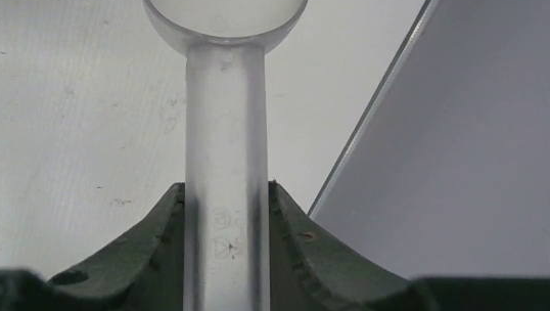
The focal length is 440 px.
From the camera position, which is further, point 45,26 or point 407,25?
point 407,25

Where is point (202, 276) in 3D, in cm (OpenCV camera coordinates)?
(-2.0, 3.3, 12.1)

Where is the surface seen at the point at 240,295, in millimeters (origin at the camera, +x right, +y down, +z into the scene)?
(-10, 38, 121)

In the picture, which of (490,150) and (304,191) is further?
(304,191)

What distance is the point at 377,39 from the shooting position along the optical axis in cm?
36.0

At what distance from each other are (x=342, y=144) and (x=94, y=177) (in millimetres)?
229

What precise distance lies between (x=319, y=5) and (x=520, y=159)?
0.689ft

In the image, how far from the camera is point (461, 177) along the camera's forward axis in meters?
0.419

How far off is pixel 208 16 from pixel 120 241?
0.083 metres

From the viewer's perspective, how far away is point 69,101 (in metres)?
0.264

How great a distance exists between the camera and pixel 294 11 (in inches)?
6.19

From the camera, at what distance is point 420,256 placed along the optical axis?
17.85 inches

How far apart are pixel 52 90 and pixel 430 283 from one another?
268mm

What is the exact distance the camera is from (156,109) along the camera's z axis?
0.983 feet

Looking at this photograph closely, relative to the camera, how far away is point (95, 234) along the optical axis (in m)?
0.345

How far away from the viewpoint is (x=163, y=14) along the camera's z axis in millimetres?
140

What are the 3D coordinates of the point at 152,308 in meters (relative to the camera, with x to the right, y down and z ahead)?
(-0.020, 0.025, 0.070)

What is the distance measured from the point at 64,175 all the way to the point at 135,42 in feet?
0.357

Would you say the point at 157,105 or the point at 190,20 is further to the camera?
the point at 157,105

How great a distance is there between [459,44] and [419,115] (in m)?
0.075

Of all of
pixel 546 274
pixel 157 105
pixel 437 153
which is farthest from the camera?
pixel 437 153

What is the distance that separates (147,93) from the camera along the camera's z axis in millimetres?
288

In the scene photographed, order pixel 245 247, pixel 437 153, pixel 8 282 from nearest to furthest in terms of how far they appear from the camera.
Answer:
pixel 8 282 → pixel 245 247 → pixel 437 153
